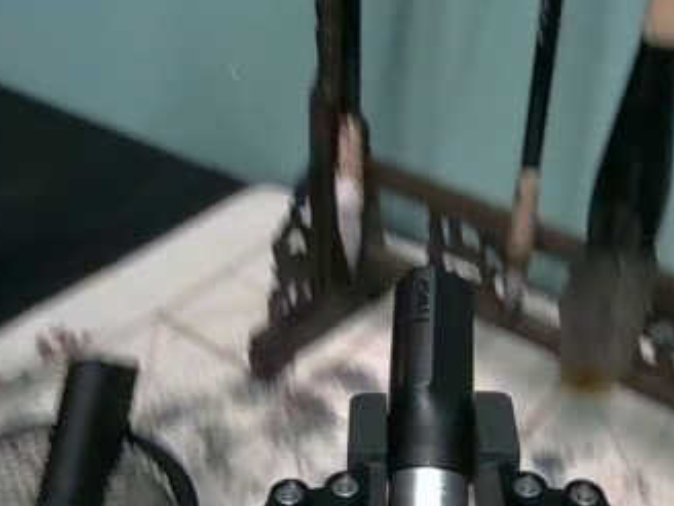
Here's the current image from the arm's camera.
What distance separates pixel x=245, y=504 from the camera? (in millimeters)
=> About 343 millimeters.
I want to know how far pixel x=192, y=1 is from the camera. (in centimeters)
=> Approximately 53.9 centimeters.
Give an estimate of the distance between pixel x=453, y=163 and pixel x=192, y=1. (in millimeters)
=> approx 217 millimeters
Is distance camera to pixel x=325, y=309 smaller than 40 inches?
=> Yes
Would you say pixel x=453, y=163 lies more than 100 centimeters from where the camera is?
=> No
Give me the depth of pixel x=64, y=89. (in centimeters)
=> It's roughly 67.9 centimeters from the lens.
